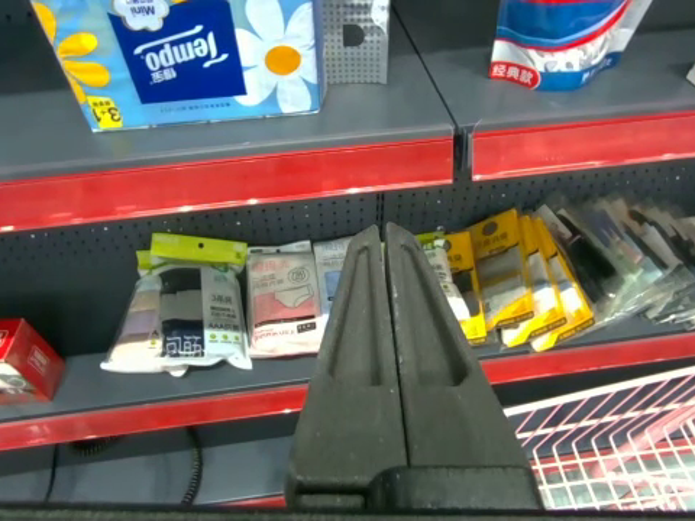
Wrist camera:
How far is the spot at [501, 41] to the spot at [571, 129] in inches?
About 4.2 inches
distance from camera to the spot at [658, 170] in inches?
About 34.2 inches
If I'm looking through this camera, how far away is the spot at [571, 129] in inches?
About 17.4 inches
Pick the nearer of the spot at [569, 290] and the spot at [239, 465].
The spot at [569, 290]
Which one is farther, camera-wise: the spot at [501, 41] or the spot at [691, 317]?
The spot at [691, 317]
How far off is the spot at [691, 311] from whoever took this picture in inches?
About 30.9 inches
